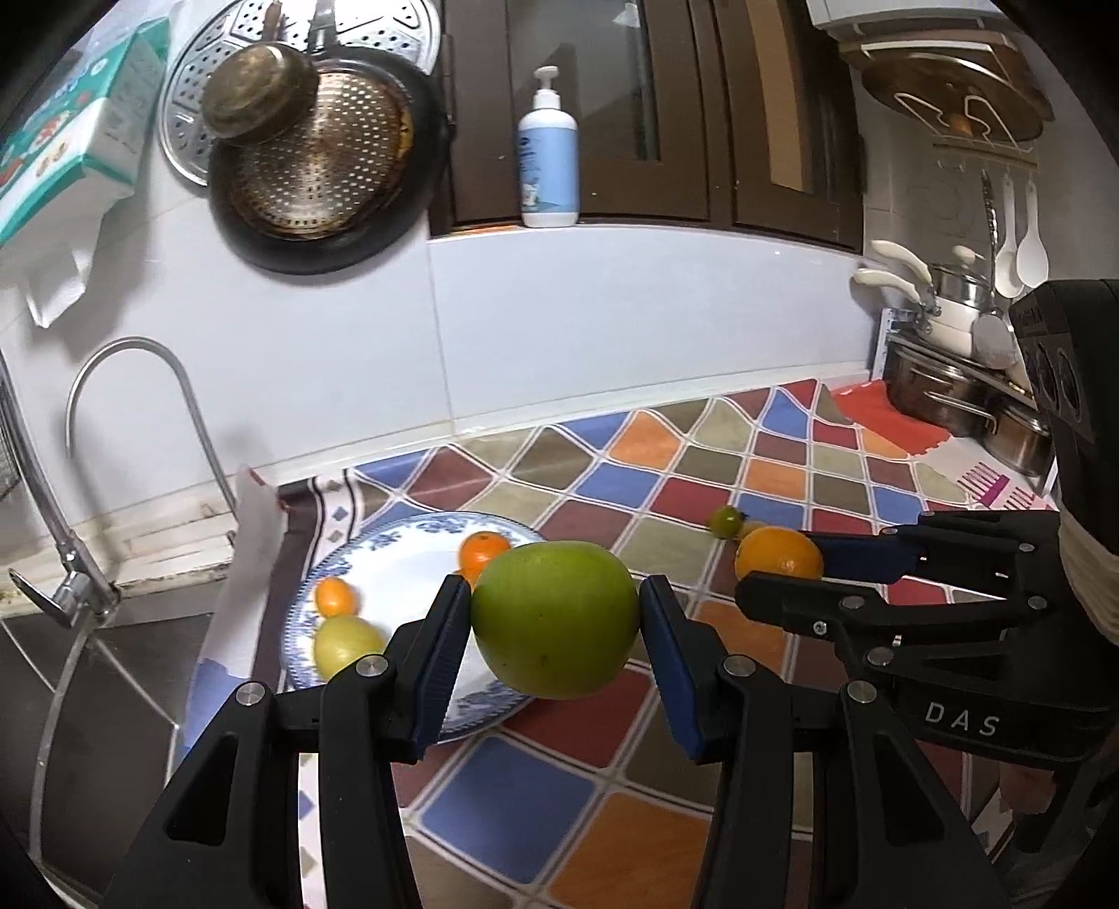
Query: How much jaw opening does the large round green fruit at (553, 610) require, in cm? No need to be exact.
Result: 5 centimeters
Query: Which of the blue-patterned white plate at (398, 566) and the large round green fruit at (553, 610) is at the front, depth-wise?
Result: the large round green fruit
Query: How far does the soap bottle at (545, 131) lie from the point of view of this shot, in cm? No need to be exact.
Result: 32 centimeters
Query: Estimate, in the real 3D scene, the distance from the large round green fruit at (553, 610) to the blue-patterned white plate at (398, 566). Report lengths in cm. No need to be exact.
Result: 26 centimeters
